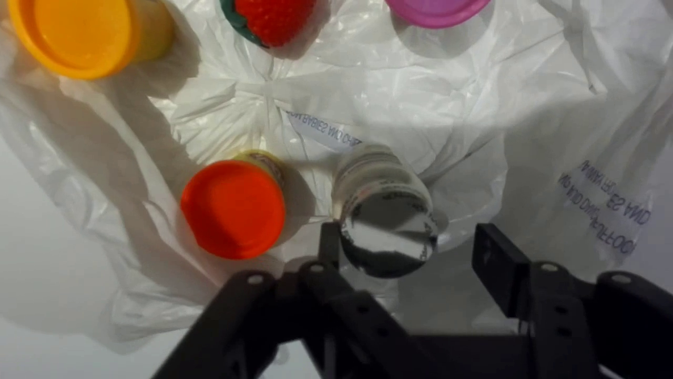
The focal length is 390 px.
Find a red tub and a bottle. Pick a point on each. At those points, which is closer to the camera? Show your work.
Red tub: pixel (234, 210), depth ≈ 18.9 cm
Bottle: pixel (386, 216), depth ≈ 15.0 cm
Compare the depths: 15.0 < 18.9
Answer: bottle
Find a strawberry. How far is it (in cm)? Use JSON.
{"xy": [276, 19], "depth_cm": 17.2}
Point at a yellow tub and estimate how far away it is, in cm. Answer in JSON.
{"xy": [79, 32], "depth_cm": 16.5}
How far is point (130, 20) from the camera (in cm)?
16.1
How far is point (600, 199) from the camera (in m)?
0.163
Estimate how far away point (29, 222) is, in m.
0.262
